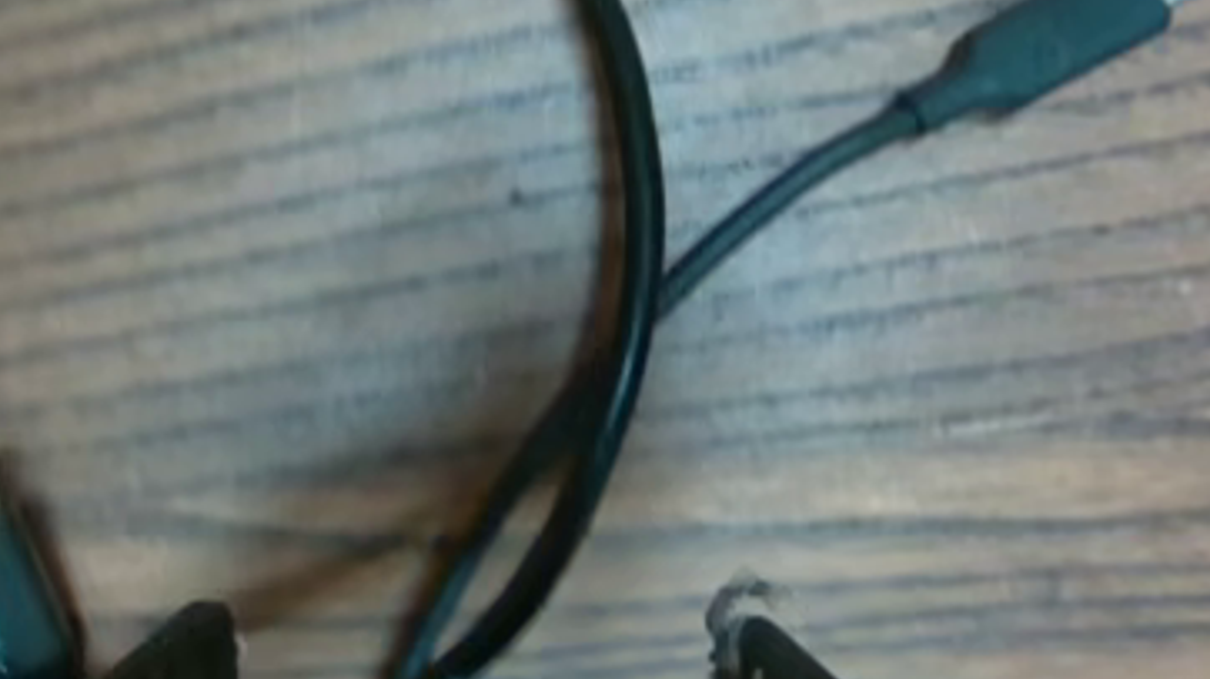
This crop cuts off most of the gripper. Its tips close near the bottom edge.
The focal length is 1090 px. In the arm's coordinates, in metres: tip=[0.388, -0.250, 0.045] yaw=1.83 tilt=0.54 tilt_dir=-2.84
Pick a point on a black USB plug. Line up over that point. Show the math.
Black USB plug: at (1084, 18)
Going straight down, the gripper lands at: (493, 570)
Gap right in the picture ≈ 0.075 m
Gap up in the picture ≈ 0.072 m
Picture right, in the arm's axes = (cos(yaw), sin(yaw)) = (cos(1.83), sin(1.83)) = (-0.256, 0.967)
Picture up, in the arm's axes = (-sin(yaw), cos(yaw)) = (-0.967, -0.256)
Move = gap right × picture right + gap up × picture up = 0.075 × (-0.256, 0.967) + 0.072 × (-0.967, -0.256) = (-0.089, 0.054) m
New position = tip + move = (0.388, -0.250) + (-0.089, 0.054) = (0.299, -0.196) m
Length of the move = √((-0.089)² + 0.054²) = 0.104 m
Lined up to begin with (within 0.02 m)? 0.104 ≥ 0.02, so no
